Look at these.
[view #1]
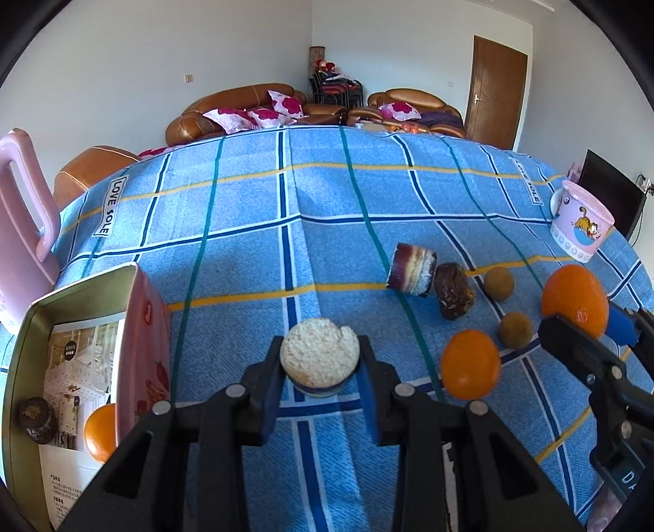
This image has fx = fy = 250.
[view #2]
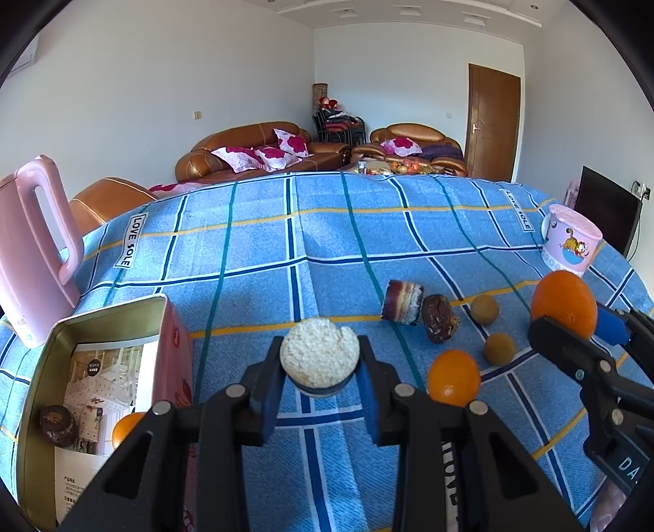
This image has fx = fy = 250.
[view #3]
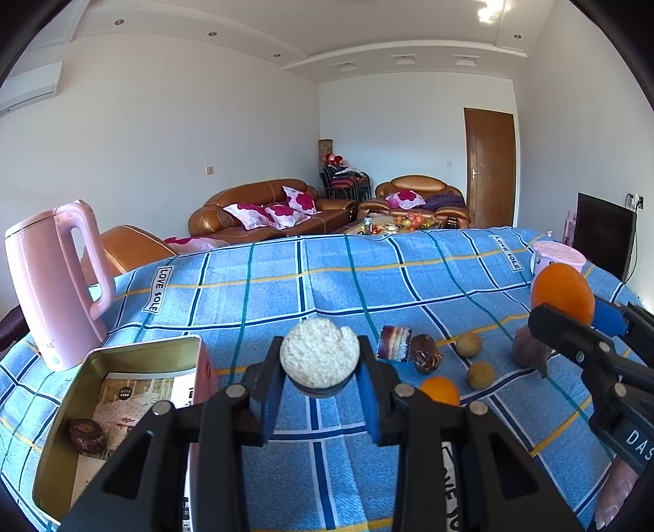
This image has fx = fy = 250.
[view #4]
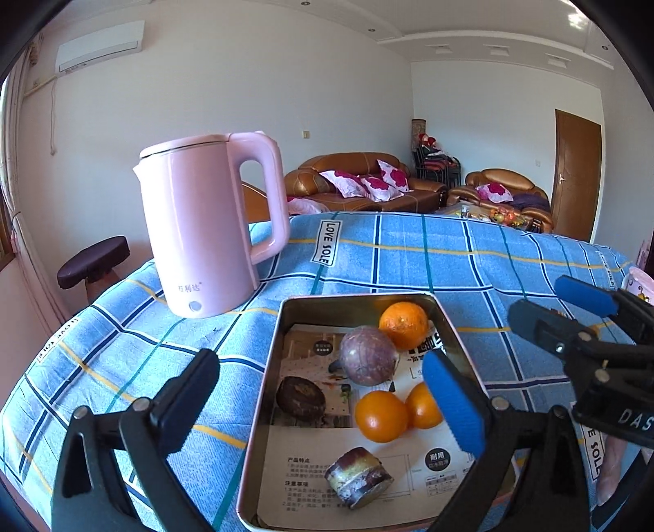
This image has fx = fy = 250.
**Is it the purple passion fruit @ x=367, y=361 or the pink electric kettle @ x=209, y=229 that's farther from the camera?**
pink electric kettle

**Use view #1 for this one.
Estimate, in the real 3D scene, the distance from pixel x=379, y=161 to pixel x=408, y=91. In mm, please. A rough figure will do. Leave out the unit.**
3665

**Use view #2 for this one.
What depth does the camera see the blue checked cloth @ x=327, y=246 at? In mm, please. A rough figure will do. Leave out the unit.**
272

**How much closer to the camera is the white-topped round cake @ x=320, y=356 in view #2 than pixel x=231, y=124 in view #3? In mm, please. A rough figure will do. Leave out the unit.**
2339

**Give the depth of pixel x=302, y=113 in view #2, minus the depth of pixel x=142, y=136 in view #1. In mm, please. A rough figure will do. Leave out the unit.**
1830

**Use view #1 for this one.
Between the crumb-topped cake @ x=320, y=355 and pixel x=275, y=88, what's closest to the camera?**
crumb-topped cake @ x=320, y=355

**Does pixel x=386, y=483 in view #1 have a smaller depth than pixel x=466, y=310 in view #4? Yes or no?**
Yes

